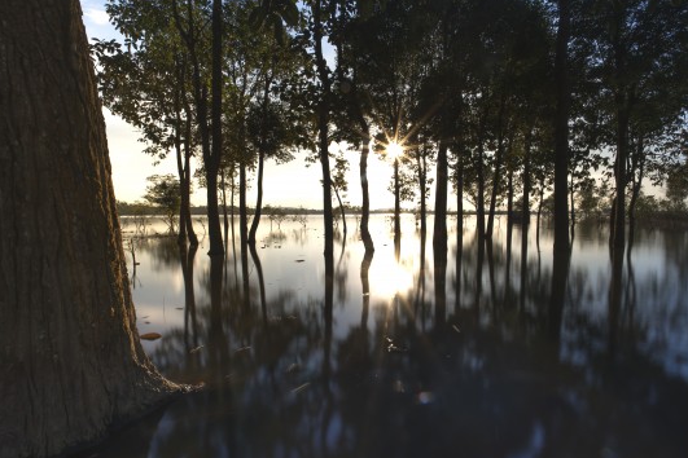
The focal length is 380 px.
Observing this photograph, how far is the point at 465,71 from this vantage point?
14921 mm

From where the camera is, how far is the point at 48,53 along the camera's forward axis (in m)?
3.17

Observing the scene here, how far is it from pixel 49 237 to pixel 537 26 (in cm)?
1866

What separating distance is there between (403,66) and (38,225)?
1590cm

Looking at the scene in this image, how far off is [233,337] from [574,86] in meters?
17.7

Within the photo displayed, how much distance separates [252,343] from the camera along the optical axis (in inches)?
254

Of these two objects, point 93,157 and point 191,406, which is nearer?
point 93,157

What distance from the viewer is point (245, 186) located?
23.0 m

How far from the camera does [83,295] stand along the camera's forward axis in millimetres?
3317

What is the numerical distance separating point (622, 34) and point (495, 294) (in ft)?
43.6

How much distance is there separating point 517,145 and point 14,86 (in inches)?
1013

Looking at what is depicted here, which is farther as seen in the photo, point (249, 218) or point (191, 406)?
point (249, 218)

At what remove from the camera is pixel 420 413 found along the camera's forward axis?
12.8 ft

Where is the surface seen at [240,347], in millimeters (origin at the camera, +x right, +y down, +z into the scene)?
(-1656, 1942, 6275)

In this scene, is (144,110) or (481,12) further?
(144,110)

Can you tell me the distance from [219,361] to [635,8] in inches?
772

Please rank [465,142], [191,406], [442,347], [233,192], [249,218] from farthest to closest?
1. [249,218]
2. [233,192]
3. [465,142]
4. [442,347]
5. [191,406]

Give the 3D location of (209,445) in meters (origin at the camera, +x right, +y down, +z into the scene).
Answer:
(-1.18, 1.94, 3.42)

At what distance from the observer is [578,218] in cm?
6116

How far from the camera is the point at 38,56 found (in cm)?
310

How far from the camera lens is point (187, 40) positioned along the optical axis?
58.0 feet

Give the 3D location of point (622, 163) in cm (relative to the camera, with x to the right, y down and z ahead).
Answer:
(1253, -289, 1674)

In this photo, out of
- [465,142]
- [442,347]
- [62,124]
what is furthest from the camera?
[465,142]
